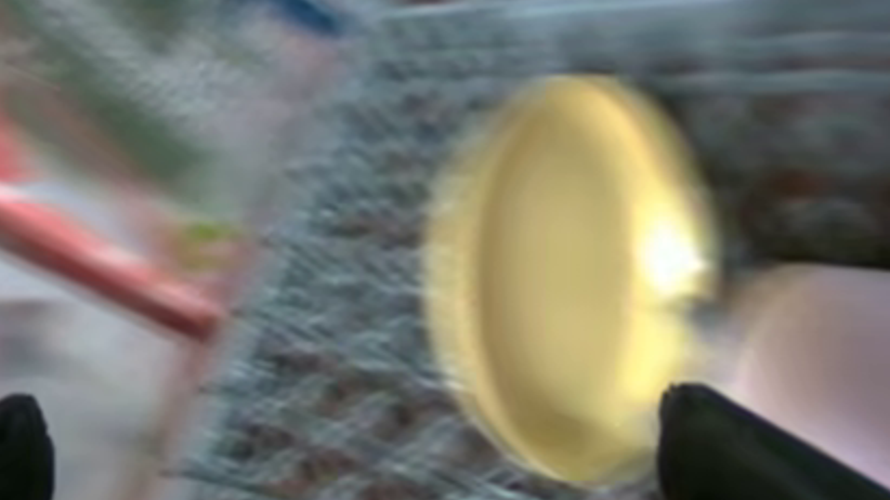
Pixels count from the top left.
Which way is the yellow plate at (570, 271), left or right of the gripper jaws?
Right.
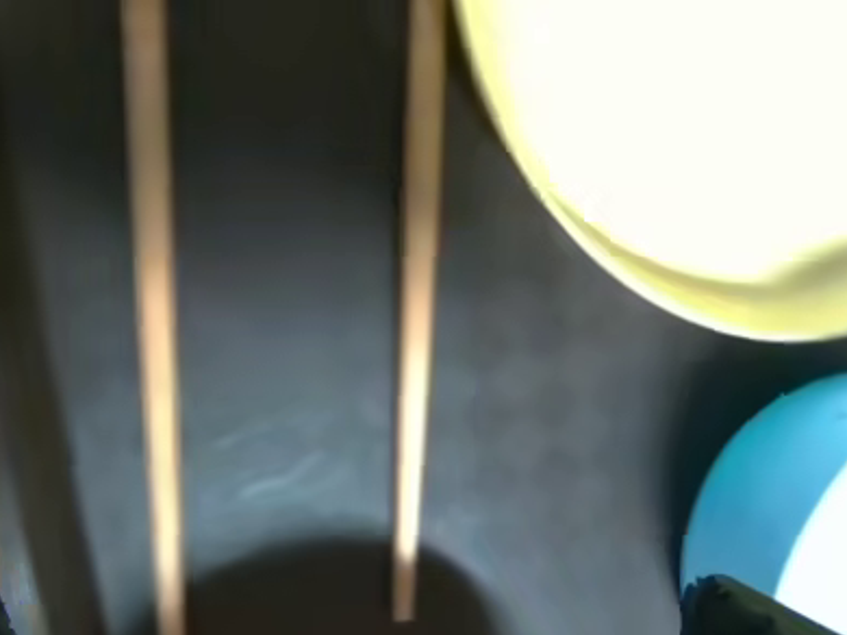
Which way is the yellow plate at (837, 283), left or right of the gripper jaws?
Right.
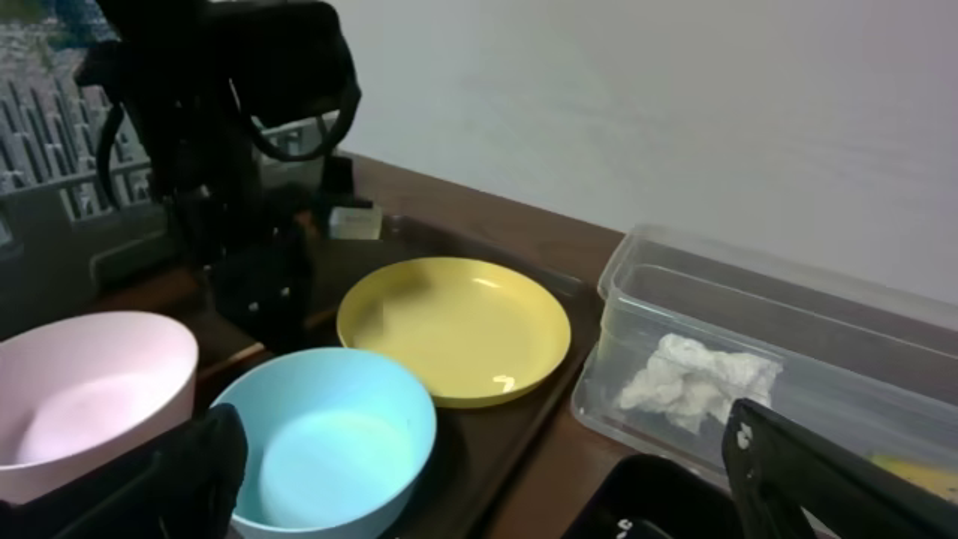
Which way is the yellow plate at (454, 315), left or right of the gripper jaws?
Left.
